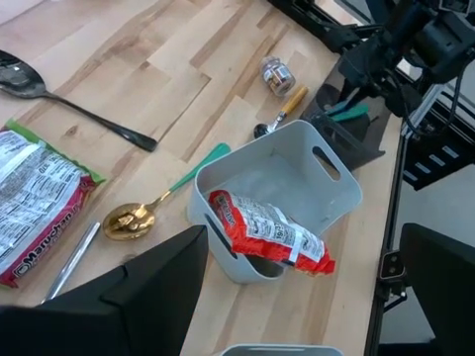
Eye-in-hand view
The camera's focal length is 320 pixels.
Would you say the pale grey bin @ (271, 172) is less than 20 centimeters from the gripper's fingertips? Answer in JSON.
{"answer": false}
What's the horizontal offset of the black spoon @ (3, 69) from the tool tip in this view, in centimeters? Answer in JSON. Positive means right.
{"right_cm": -30.1}
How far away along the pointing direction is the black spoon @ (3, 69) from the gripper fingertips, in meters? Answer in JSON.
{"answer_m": 0.259}
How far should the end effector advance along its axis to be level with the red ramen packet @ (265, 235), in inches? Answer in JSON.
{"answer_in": 6.6}
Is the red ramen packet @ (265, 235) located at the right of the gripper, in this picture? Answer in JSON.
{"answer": false}
